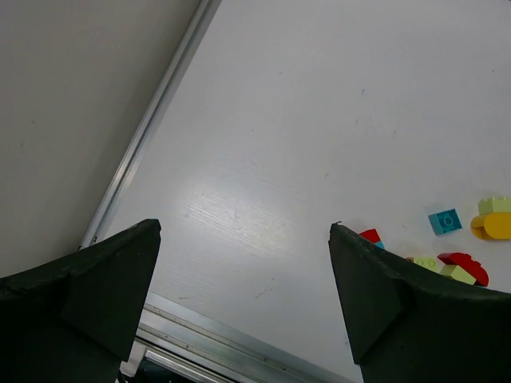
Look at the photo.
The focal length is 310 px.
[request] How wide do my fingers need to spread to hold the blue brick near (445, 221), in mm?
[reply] About 40 mm, judging by the image.
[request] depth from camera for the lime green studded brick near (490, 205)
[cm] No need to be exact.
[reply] It's 46 cm away.
